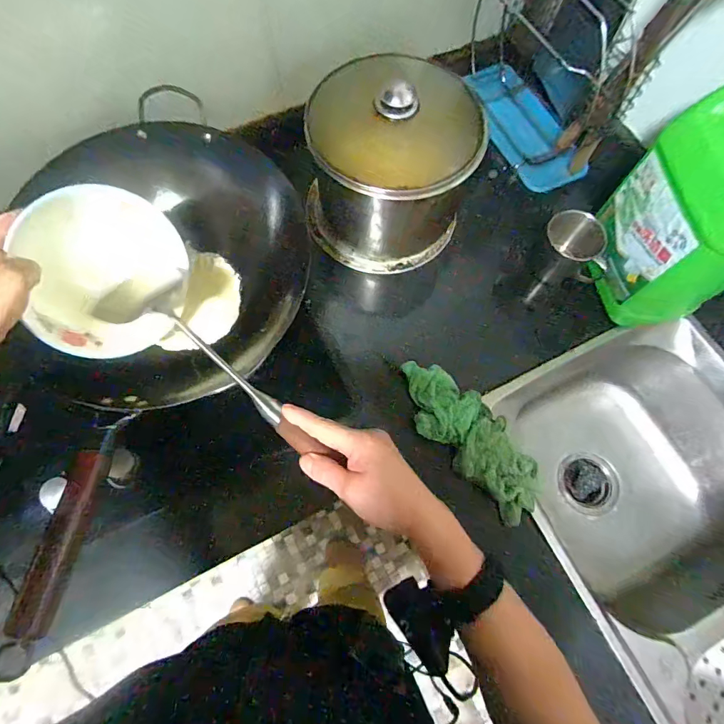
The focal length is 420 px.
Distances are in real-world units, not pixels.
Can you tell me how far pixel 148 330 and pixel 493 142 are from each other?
2.076 ft

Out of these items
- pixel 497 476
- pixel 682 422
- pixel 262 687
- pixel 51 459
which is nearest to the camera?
pixel 262 687

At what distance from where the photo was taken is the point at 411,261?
672mm

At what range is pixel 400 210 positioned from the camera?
623mm

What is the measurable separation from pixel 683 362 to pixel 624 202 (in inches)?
10.76

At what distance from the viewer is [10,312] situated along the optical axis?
1.177 ft

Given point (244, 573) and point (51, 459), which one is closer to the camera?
point (51, 459)

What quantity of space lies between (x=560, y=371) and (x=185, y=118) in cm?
67.4

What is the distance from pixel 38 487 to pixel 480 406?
0.638 m

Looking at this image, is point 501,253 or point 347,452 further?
point 501,253

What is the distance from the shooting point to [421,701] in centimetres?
37.9

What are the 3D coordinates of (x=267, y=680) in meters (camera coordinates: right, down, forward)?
(-0.097, 0.326, 0.418)

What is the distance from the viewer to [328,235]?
0.659 m

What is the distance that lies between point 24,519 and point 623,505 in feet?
3.130

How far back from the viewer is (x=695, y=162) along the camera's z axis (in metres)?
0.474

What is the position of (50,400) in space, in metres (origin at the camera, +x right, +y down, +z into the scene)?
(-0.457, 0.058, 0.609)

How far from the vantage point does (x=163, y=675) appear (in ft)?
1.263

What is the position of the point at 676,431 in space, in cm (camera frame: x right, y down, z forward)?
(55.1, 12.3, 73.7)

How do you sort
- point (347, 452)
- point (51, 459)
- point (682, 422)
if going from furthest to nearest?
1. point (682, 422)
2. point (51, 459)
3. point (347, 452)

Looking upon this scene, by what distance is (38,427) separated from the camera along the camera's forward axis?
0.600 meters

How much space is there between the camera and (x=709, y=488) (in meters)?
0.725

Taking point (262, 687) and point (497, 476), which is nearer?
point (262, 687)

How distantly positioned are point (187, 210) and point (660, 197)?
0.597 meters
